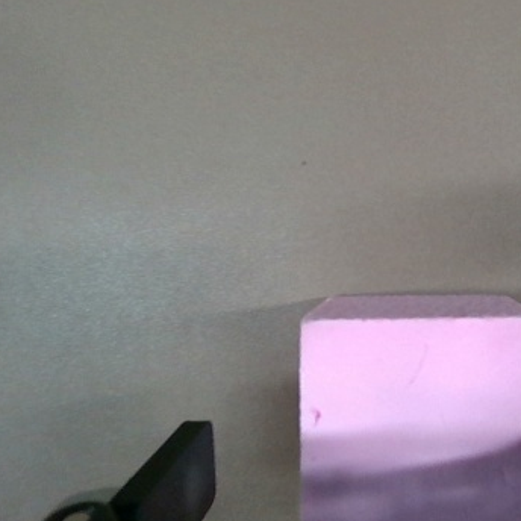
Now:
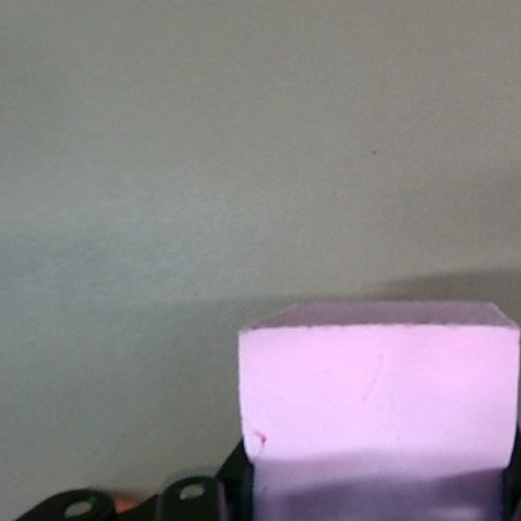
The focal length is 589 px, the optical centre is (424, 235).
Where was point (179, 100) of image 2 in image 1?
[70, 100]
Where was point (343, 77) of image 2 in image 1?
[267, 75]
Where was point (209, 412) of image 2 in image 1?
[102, 477]
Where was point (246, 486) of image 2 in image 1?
on the gripper
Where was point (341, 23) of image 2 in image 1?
[265, 12]
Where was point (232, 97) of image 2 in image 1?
[134, 97]
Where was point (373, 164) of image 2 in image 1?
[302, 177]
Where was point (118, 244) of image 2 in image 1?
out of view
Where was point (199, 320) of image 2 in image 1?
[90, 364]
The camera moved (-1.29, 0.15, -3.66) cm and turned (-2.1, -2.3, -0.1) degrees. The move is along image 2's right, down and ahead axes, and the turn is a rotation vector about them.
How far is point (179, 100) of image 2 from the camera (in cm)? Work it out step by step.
In image 1: (70, 100)
Lens distortion: small
With the camera's turn undone = (70, 100) rotated by (2.1, 2.3, 0.1) degrees = (99, 80)
Shift in x = 99 - 179 = -80 px
Pixels from centre = 99 - 424 = -325 px
Depth = (focal length * move right - pixels from centre * move ahead) / shift = (589 * (-1.29) - (-325) * (-3.66)) / (-80) = (-759.81 - 1189.5) / (-80) = -1949.31 / (-80) = 24.4 cm
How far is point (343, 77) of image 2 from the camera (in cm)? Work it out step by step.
In image 1: (267, 75)
Lens distortion: small
With the camera's turn undone = (267, 75) rotated by (2.1, 2.3, 0.1) degrees = (291, 53)
Shift in x = 291 - 343 = -52 px
Pixels from centre = 291 - 424 = -133 px
Depth = (focal length * move right - pixels from centre * move ahead) / shift = (589 * (-1.29) - (-133) * (-3.66)) / (-52) = (-759.81 - 486.78) / (-52) = -1246.59 / (-52) = 24.0 cm
